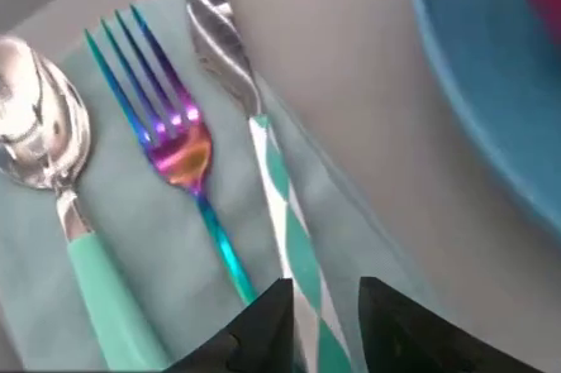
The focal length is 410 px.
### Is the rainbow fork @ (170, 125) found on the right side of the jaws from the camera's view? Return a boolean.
false

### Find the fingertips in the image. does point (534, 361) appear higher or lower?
lower

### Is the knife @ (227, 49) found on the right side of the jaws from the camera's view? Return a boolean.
false

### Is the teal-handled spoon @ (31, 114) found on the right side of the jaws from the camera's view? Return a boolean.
false

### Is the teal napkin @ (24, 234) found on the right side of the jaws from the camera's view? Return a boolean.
false

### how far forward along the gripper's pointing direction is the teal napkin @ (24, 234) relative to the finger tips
0.038 metres

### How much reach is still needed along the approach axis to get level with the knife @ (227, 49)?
0.065 metres

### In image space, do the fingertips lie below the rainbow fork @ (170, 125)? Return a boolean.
true

